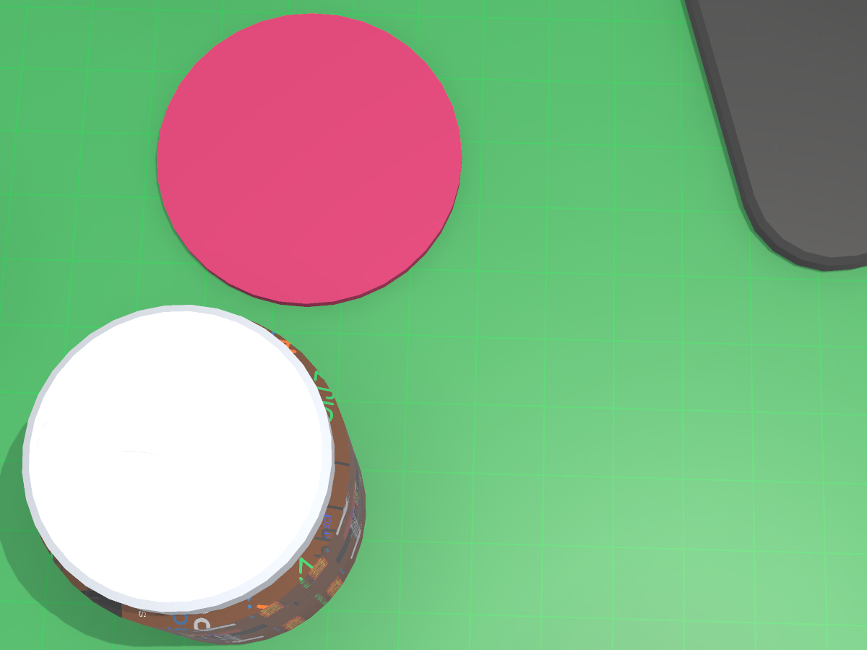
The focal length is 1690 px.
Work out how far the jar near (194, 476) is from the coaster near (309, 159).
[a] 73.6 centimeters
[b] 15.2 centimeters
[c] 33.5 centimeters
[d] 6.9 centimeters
[b] 15.2 centimeters
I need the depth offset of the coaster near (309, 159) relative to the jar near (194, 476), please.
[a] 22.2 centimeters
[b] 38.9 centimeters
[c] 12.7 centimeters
[c] 12.7 centimeters
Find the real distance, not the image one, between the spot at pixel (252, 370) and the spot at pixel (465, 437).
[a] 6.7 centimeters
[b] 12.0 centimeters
[b] 12.0 centimeters
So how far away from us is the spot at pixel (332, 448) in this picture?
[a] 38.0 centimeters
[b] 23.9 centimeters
[a] 38.0 centimeters
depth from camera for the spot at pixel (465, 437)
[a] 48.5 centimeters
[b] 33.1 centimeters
[a] 48.5 centimeters
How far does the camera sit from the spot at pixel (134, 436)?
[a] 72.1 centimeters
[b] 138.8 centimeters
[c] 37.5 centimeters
[c] 37.5 centimeters
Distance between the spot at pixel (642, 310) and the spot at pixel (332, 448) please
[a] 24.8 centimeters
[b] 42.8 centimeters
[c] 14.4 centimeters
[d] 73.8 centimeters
[c] 14.4 centimeters
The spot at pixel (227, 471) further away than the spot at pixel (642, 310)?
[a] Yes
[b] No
[b] No
